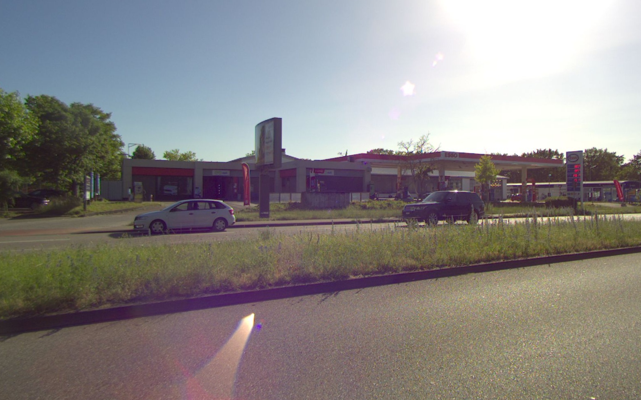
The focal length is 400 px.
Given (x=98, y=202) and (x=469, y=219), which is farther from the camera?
(x=98, y=202)

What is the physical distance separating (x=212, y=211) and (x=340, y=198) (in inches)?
718

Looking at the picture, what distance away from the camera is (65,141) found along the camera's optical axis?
1135 inches

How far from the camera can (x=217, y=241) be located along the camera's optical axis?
8.73 m

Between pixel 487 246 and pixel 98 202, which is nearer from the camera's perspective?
pixel 487 246

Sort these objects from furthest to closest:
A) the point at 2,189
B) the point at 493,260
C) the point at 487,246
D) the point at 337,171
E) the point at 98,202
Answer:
the point at 337,171, the point at 98,202, the point at 2,189, the point at 487,246, the point at 493,260

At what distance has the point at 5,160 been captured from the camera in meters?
27.9

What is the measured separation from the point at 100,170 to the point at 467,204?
4625 centimetres

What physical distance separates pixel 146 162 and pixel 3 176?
20.8 metres

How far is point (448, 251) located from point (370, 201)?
29088mm

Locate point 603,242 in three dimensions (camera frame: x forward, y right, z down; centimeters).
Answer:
(950, 695, 100)

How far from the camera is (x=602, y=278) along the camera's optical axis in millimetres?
6280

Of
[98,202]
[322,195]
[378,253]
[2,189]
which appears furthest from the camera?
[322,195]

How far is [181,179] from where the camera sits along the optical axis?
4700 centimetres

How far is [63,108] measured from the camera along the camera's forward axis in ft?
105

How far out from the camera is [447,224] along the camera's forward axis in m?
10.1

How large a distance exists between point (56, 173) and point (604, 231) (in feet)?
102

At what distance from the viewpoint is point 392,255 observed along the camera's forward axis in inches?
271

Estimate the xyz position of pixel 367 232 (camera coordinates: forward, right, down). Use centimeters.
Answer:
(940, 110, 73)

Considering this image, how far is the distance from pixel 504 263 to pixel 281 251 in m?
4.21

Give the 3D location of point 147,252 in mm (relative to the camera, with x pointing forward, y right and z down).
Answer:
(6646, -2757, 797)

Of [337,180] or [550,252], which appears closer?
[550,252]

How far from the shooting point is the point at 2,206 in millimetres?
24597
